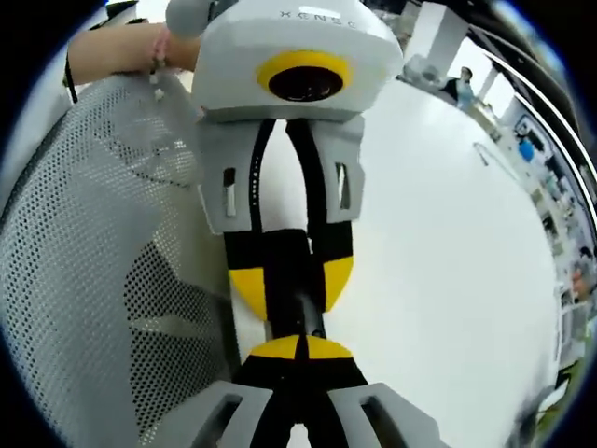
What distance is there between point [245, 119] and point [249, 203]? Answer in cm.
About 4.2 centimetres.
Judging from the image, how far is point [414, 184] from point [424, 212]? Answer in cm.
It comes to 4.5 centimetres.
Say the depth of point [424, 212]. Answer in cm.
The camera is 20.7 centimetres from point [424, 212].
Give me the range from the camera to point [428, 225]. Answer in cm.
About 19.9 centimetres.
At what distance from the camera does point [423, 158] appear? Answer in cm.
The camera is 26.1 centimetres from point [423, 158].
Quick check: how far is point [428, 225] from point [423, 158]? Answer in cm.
Best guess: 14.5 centimetres.
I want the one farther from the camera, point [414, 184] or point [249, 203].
I'd go with point [414, 184].
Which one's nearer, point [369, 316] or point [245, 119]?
Looks like point [245, 119].
